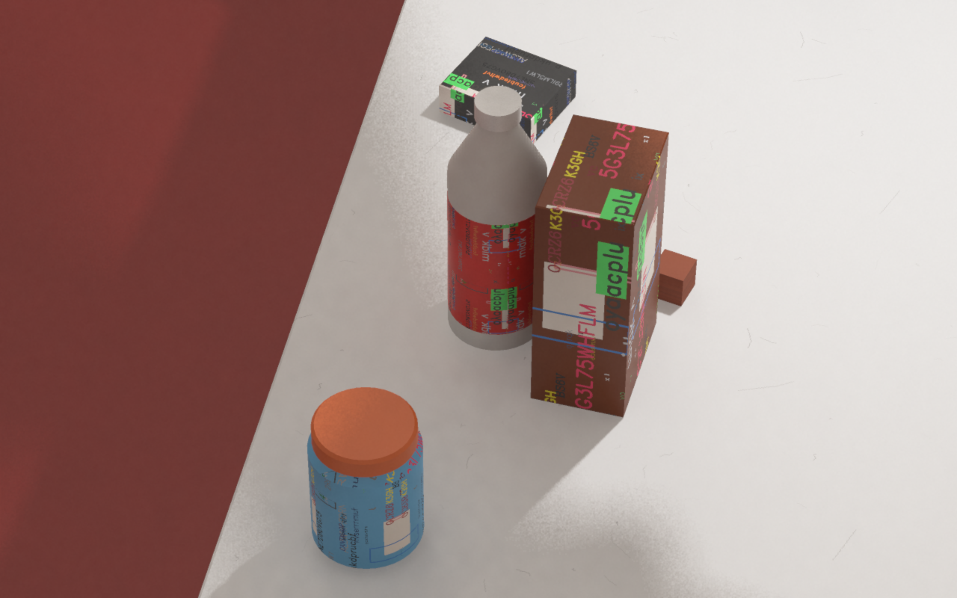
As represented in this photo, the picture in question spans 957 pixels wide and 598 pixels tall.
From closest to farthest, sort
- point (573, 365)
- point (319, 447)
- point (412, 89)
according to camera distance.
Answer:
point (319, 447) < point (573, 365) < point (412, 89)

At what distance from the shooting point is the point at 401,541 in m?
1.74

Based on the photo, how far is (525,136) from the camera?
180.4 cm

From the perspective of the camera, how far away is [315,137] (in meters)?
3.16

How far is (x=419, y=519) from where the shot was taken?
1.75m

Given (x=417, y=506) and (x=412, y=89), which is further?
(x=412, y=89)

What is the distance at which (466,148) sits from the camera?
1.80m

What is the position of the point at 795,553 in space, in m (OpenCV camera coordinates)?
(0.198, 0.159, 1.764)

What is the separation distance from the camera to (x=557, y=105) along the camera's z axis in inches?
81.03

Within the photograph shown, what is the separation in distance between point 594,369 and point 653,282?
0.08 m

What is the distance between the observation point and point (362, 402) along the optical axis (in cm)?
171.8

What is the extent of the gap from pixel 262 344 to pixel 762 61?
94.4 centimetres

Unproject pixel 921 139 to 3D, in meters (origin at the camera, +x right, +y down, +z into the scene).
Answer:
(0.323, -0.116, 2.052)

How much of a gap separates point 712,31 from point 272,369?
0.89 metres

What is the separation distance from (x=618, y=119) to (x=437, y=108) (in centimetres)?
13.4

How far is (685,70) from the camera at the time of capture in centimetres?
210.8
